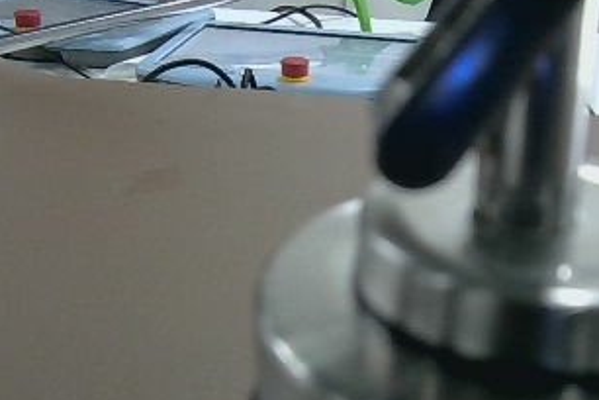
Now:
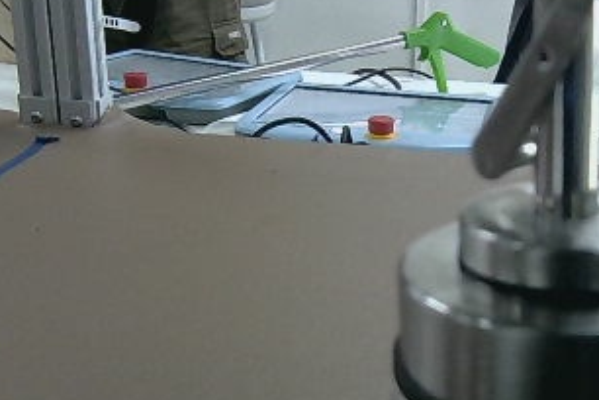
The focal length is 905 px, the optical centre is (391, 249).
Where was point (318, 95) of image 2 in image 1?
[230, 34]
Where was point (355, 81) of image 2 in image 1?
[273, 19]
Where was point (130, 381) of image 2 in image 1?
out of view
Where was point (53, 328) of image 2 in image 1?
out of view
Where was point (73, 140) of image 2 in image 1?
out of view
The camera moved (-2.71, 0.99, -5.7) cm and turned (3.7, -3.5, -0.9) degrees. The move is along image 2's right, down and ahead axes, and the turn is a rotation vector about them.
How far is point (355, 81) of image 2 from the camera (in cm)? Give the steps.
In image 1: (273, 19)
Lens distortion: small
Without the rotation = (273, 19) rotated by (-3.7, 3.5, 0.9) degrees = (333, 80)
Shift in x = 333 - 355 = -22 px
Pixels from centre = 333 - 391 = -58 px
Depth = (focal length × move right - pixels from centre × move ahead) / shift = (905 × (-2.71) - (-58) × (-5.7)) / (-22) = (-2452.55 - 330.6) / (-22) = -2783.15 / (-22) = 126.5 cm
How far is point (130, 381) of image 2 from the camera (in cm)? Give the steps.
In image 1: out of view, so can't triangulate
Depth by eye ≈ 39.7 cm
